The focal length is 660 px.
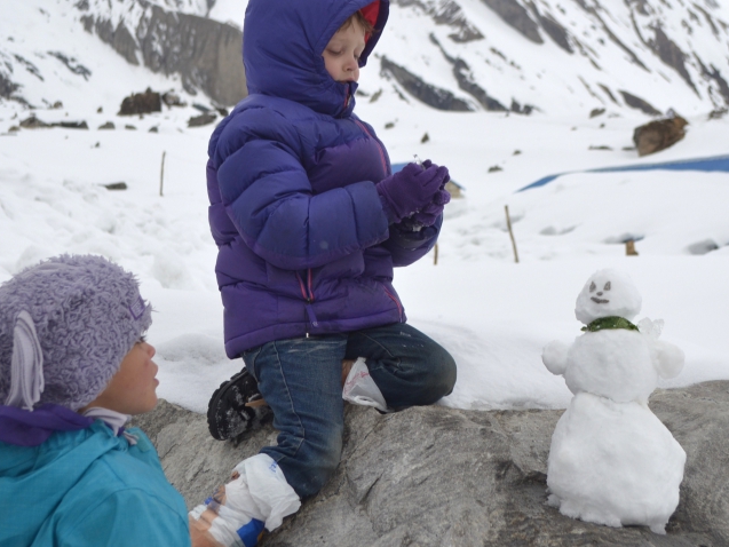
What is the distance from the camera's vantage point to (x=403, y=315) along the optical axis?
1950 mm

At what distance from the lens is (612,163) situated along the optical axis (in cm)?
1868

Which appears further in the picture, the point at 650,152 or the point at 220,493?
the point at 650,152

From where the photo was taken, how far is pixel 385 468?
1.66 metres

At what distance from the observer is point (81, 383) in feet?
3.57

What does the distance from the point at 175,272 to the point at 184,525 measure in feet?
15.4

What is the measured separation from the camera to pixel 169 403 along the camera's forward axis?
91.9 inches

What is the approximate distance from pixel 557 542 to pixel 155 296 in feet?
7.88

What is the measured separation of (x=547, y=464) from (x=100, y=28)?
5114cm

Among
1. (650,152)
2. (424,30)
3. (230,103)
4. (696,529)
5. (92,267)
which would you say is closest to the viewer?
(92,267)

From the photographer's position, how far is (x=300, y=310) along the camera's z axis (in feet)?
5.69

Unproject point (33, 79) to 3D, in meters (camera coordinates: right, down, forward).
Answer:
(-18.28, -10.73, 36.28)

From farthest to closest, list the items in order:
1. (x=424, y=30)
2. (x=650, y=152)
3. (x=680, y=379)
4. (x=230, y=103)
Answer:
(x=424, y=30)
(x=230, y=103)
(x=650, y=152)
(x=680, y=379)

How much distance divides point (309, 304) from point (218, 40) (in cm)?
4598

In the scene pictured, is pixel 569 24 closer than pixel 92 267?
No

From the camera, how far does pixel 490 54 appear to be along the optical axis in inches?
2114

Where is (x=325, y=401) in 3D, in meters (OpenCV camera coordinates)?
(-0.10, 0.32, 1.66)

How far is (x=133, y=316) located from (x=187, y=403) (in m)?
1.23

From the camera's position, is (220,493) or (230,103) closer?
(220,493)

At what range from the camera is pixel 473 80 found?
5018cm

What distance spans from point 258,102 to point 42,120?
20567mm

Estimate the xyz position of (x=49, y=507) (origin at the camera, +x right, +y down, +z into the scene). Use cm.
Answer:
(-48, 36, 102)

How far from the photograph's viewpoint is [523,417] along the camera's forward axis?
6.29 ft
